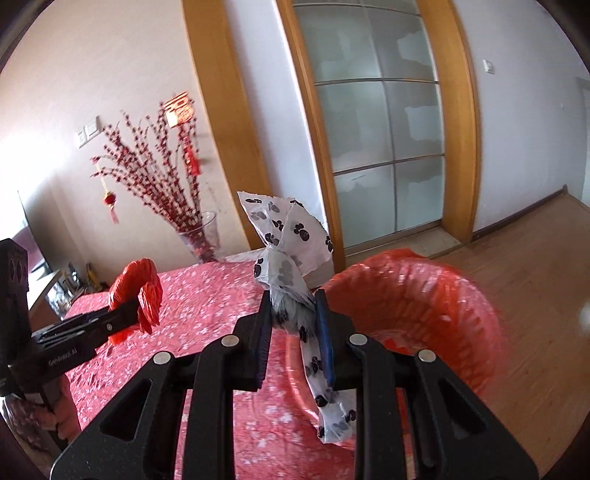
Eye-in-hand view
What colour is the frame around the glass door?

Light brown

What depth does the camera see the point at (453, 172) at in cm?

118.5

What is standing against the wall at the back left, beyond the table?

A vase of branches with red berries

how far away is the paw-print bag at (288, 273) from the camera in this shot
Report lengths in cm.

11.4

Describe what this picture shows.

Black gripper jaws hold a white plastic bag with black paw prints near a red basket, beside a table with a red patterned cloth, while another gripper on the left is near a bunched red bag.

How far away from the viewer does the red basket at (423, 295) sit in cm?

32.5

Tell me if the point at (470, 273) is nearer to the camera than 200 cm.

yep

